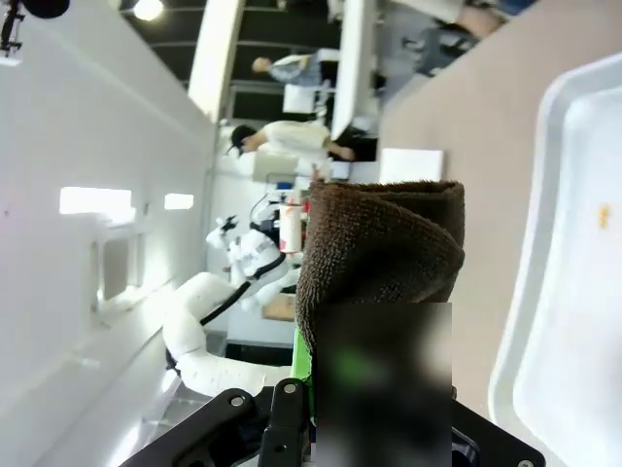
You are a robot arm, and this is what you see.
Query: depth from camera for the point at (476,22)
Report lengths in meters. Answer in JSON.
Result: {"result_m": 0.518}
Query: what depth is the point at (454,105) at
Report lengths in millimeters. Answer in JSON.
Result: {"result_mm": 536}
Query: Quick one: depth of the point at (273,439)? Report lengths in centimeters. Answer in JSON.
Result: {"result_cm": 8.5}
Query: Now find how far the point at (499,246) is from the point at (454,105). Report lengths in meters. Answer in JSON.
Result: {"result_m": 0.274}
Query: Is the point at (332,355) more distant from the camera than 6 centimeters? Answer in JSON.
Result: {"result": true}
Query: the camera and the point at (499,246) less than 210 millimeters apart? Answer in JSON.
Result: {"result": false}
